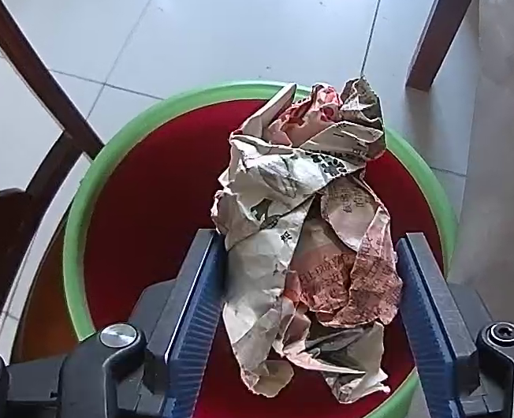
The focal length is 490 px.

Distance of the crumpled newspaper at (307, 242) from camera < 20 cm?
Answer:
Yep.
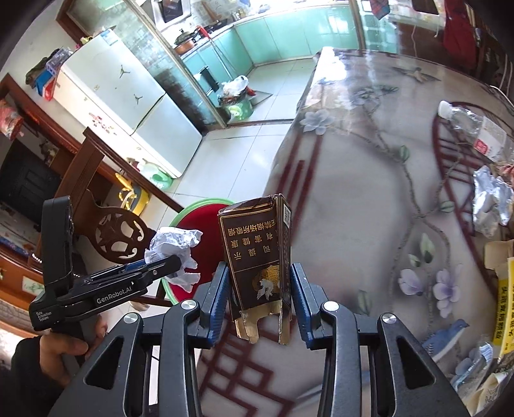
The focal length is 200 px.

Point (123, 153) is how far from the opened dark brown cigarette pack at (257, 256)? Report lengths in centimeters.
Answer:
Straight line: 186.3 cm.
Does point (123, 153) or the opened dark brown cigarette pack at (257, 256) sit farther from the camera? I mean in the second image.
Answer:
I'd go with point (123, 153).
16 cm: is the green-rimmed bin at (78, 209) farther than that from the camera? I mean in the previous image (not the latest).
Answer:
Yep.
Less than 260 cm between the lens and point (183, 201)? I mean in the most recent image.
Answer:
Yep.
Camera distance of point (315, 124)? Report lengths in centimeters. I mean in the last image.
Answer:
About 28.7 cm from the camera.
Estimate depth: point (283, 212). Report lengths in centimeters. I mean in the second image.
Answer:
Approximately 11.4 cm.
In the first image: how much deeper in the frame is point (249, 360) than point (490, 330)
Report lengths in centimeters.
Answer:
Looks like 3.7 cm.
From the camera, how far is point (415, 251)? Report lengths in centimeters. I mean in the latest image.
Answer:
That's 16.2 cm.
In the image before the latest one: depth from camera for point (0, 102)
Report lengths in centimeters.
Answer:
Depth: 111.5 cm.
